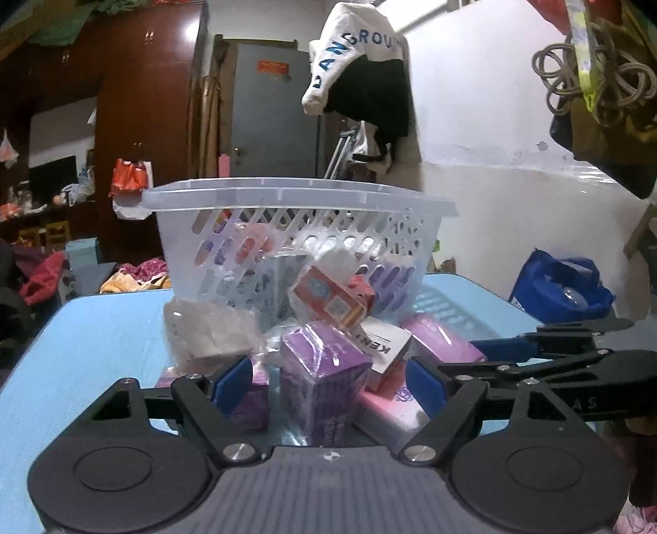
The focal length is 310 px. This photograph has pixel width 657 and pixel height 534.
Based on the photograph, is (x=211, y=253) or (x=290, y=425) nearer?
(x=290, y=425)

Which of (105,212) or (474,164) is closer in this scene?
(474,164)

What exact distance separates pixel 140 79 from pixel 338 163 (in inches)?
65.93

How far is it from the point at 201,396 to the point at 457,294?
15.04 inches

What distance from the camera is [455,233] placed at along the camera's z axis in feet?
3.390

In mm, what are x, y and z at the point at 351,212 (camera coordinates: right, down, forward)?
(19, -63, 239)

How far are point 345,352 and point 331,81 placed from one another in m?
1.158

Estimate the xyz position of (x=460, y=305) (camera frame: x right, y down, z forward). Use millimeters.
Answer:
(168, 18, 364)

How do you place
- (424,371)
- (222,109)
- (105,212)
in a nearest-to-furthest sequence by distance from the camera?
1. (424,371)
2. (105,212)
3. (222,109)

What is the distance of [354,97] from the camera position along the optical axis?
1051mm

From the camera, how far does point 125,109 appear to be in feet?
5.230

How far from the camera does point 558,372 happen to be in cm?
12.1

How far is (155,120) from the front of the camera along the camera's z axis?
1.723m

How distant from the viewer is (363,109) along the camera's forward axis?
3.568ft

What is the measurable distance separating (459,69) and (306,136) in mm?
1833

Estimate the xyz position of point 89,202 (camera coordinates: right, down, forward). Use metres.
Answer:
(-1.862, -0.698, 1.780)

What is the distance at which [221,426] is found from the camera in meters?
0.072

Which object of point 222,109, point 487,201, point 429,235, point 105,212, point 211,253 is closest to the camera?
point 211,253

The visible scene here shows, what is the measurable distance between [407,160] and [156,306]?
1.258 meters

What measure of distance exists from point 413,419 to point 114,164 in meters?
2.504

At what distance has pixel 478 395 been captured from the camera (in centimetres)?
8.5

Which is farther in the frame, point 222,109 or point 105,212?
point 222,109

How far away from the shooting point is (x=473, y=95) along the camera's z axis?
0.808m
